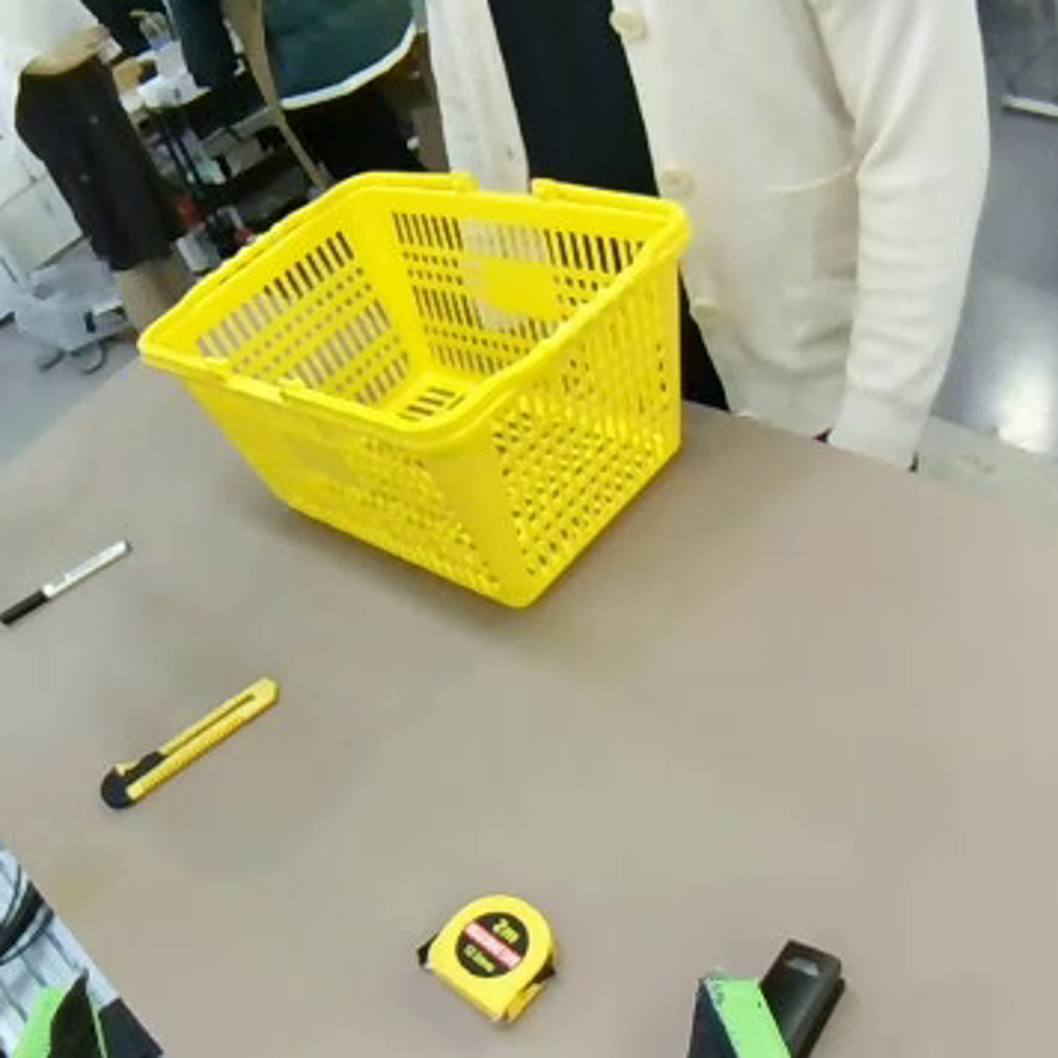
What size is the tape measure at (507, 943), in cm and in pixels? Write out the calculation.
Real size ≈ 5.6 cm
Endpoints: (459, 992), (537, 914)
Apparent size = √((537 - 459)² + (992 - 914)²) = 110 px
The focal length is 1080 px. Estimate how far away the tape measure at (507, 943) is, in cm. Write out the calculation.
Depth = focal length · real size / apparent size = 1080 · 5.6 / 110 = 55.0 cm
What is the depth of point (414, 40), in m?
1.94
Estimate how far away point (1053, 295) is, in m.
2.02
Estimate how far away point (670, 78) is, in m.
0.65
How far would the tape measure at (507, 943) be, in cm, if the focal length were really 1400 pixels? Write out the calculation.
Depth = focal length · real size / apparent size = 1400 · 5.6 / 110 = 71.3 cm
